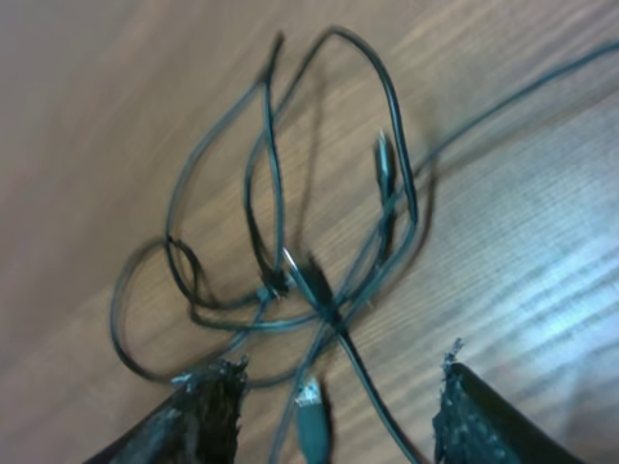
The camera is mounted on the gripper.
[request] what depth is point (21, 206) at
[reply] 0.636 metres
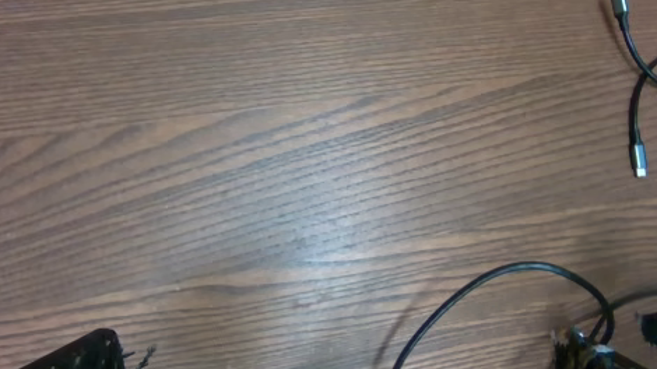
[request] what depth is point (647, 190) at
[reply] 0.385 metres
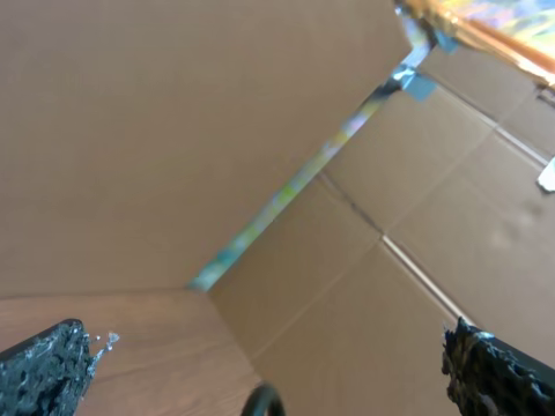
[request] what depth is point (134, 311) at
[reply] 0.753 metres
